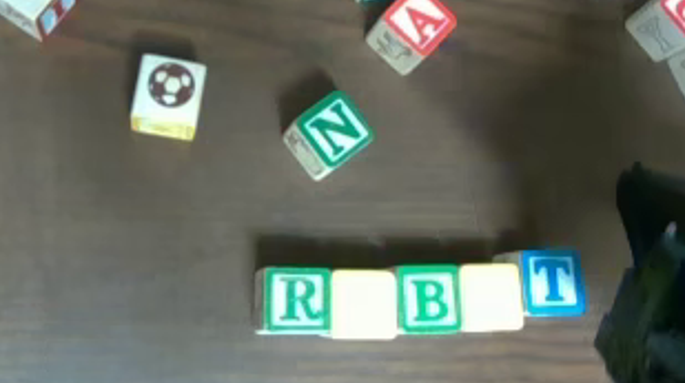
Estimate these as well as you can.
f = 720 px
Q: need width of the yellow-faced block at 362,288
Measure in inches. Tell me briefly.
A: 1.2 in
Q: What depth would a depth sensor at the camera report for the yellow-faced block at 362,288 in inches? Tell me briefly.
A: I'd estimate 12.7 in.
